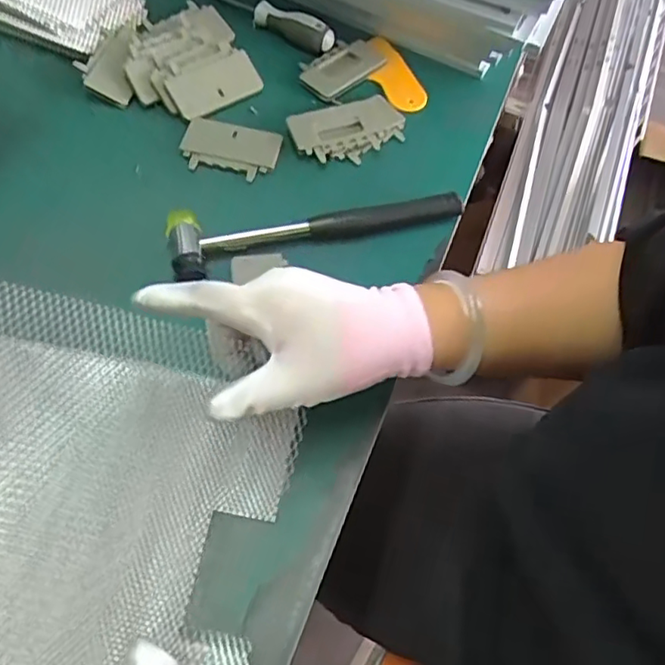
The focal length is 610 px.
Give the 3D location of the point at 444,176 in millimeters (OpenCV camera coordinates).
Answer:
(107, -149, 575)

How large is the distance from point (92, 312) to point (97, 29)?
33.9cm

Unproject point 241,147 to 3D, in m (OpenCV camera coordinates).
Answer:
(-0.081, -0.165, 0.534)

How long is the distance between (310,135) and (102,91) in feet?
0.637

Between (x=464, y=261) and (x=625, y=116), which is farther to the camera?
(x=464, y=261)

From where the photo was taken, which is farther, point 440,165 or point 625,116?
point 625,116

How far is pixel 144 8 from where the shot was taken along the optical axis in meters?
0.598

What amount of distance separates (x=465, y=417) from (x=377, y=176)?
0.765 feet

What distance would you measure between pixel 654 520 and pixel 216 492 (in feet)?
0.836

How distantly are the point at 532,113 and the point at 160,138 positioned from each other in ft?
1.956

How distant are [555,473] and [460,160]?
0.368 metres

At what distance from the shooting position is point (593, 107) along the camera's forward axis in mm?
865

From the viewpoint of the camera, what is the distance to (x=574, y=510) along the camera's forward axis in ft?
0.928

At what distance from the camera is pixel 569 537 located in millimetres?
280

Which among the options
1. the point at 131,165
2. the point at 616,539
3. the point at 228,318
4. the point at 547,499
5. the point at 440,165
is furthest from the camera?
the point at 440,165

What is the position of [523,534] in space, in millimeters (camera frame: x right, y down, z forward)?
(92, 97, 294)

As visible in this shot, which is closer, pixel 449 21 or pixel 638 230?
pixel 638 230

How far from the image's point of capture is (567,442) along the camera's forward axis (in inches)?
11.93

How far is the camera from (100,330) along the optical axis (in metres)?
0.381

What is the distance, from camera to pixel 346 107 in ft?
1.830

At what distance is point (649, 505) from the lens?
260mm

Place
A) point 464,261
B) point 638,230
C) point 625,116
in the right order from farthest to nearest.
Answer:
point 464,261 → point 625,116 → point 638,230

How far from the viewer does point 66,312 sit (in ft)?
1.235
